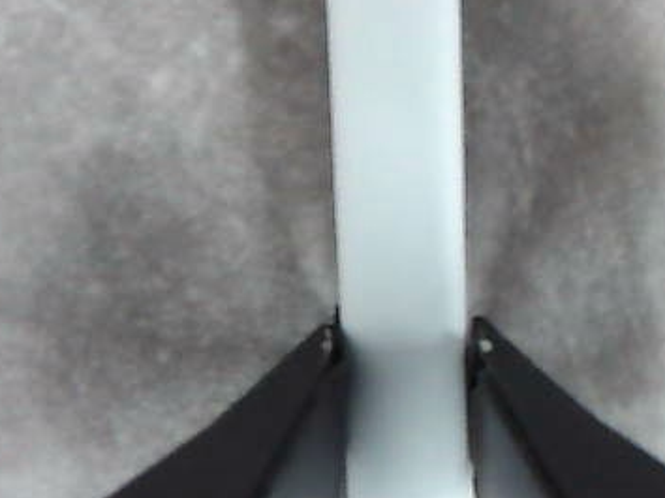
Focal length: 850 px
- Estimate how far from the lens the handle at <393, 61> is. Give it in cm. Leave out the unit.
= 11.2
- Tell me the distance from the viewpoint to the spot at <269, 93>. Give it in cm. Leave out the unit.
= 13.4
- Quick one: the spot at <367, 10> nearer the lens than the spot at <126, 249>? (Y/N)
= Y
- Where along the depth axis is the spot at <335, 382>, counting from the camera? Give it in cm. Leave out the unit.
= 11.7
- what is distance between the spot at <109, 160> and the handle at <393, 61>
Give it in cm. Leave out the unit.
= 4.9
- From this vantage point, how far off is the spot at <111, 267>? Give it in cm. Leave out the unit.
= 13.6
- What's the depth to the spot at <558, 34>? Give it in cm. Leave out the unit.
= 13.3
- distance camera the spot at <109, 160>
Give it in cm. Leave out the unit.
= 13.5
